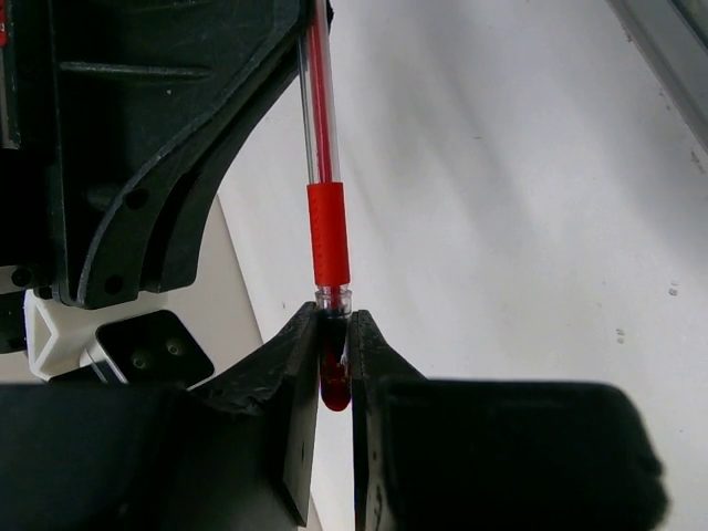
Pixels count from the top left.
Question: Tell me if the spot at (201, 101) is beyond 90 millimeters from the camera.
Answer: Yes.

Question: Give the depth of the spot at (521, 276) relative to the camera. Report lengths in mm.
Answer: 309

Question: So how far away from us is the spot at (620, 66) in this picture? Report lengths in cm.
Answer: 23.3

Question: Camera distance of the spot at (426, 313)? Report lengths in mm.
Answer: 402

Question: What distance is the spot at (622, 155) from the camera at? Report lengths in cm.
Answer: 24.0

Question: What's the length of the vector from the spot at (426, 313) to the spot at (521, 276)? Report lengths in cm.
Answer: 11.3

